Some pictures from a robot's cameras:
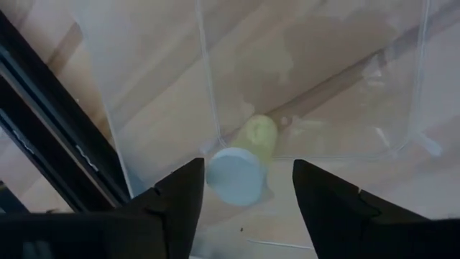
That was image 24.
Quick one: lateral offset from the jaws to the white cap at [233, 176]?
left by 0.9 cm
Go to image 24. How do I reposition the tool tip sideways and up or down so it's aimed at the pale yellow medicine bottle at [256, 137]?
right by 0.4 cm; up by 0.8 cm
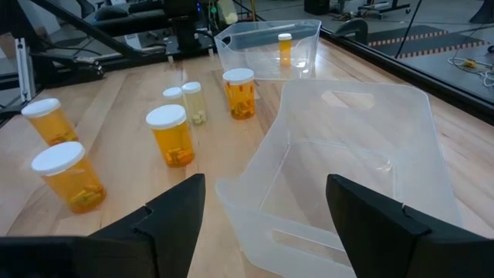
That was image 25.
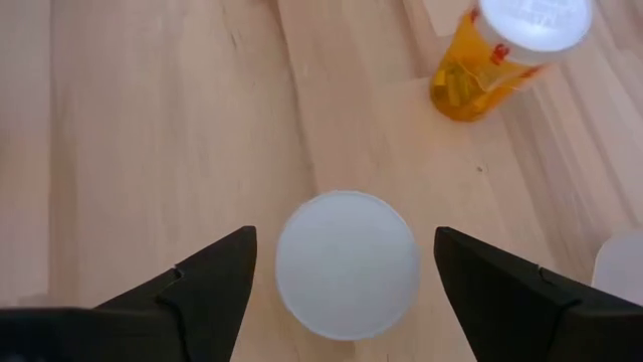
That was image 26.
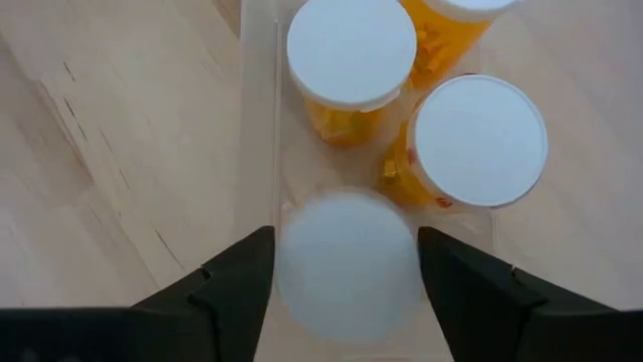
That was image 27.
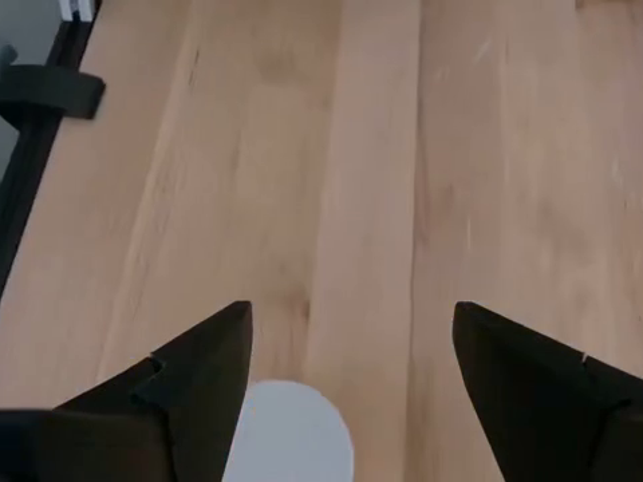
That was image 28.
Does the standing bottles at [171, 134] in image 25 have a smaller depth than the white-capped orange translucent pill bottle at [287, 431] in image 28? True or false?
false
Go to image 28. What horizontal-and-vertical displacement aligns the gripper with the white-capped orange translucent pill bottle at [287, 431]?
left by 1.9 cm; down by 4.0 cm
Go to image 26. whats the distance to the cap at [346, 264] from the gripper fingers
about 1.0 cm
